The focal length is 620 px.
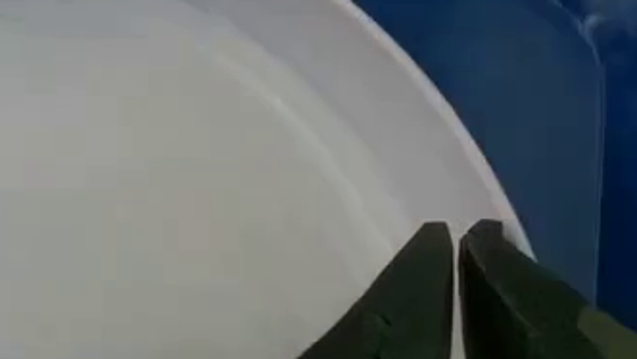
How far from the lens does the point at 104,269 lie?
13.6cm

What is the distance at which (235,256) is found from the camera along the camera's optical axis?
5.45 inches

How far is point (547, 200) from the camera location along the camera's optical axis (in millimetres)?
154

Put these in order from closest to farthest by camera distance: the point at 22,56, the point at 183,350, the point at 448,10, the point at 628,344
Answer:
the point at 628,344
the point at 183,350
the point at 22,56
the point at 448,10

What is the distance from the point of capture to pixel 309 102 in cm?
14.9

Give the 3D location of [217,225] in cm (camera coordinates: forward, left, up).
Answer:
(14.1, 2.1, -1.0)

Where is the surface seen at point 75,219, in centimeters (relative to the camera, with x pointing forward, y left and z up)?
(14.1, 5.1, -0.8)

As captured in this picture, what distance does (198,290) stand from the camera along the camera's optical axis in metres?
0.135

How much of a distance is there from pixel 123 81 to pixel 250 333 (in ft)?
0.220

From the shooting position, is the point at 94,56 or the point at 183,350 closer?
the point at 183,350

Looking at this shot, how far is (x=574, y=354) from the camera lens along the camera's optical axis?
60 millimetres

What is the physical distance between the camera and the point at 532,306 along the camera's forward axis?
0.233ft

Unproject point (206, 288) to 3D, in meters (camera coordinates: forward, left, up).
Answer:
(0.135, 0.023, -0.023)

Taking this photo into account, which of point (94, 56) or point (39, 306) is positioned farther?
point (94, 56)

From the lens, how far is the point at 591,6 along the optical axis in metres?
0.187

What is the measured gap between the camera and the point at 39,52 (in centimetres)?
15.5

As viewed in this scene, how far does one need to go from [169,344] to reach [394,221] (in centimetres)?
5.2

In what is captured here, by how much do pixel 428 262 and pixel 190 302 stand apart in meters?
0.065

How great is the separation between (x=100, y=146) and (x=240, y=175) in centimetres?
3.2

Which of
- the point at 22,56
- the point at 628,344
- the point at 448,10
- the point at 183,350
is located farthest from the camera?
the point at 448,10

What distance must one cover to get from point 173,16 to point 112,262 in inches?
2.40

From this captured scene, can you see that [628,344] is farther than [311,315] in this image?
No

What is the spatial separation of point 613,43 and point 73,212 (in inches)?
6.11
